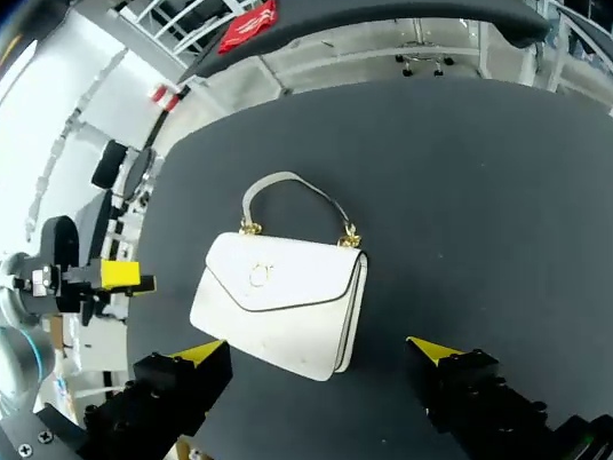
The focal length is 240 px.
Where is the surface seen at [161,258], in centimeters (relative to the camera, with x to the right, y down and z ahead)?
(-30.8, 5.3, 44.6)

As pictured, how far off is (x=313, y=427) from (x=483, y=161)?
394 millimetres

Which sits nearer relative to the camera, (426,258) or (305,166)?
(426,258)

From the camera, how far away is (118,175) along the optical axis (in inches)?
48.23

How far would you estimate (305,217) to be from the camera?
0.320m

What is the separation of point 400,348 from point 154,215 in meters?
0.586

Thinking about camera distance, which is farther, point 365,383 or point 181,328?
point 181,328

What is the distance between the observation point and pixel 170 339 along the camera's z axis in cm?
36.7

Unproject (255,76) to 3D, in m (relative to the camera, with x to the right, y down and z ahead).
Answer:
(-0.516, -1.548, 2.030)

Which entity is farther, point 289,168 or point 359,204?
point 289,168

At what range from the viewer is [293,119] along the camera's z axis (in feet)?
1.318

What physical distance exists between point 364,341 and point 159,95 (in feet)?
11.887

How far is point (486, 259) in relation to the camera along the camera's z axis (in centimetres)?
20.6

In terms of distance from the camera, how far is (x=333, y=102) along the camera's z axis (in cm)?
37.8

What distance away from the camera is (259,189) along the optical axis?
37.1cm

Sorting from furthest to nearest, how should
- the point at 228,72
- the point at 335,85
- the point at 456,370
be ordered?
1. the point at 228,72
2. the point at 335,85
3. the point at 456,370

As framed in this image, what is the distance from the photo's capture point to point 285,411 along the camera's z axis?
0.242 m

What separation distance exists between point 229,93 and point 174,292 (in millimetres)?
2378

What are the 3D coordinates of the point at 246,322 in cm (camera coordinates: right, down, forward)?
(-6.6, 9.8, 24.2)

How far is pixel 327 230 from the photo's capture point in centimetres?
30.0

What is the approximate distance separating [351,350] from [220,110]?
51.06 inches

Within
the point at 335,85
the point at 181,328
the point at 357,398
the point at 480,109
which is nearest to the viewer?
the point at 357,398

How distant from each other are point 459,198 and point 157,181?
685 mm
